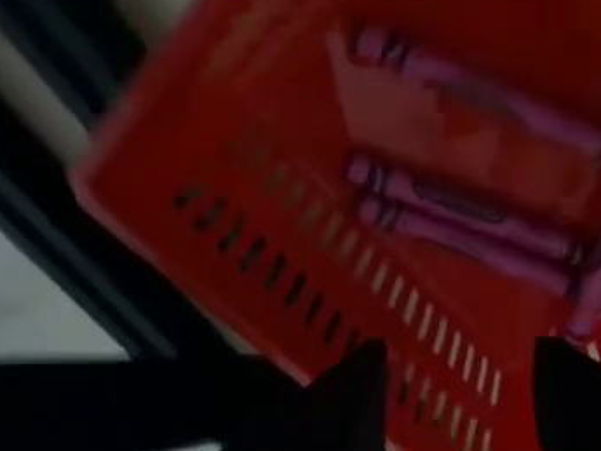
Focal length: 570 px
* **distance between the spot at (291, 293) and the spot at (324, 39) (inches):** 2.6
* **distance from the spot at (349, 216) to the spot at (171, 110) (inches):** 2.4
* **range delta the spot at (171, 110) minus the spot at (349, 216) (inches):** -1.5
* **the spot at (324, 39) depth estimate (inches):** 5.9
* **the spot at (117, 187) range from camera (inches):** 5.4
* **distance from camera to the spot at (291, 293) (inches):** 6.1
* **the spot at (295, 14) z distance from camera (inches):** 5.6
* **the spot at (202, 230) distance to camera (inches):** 5.8
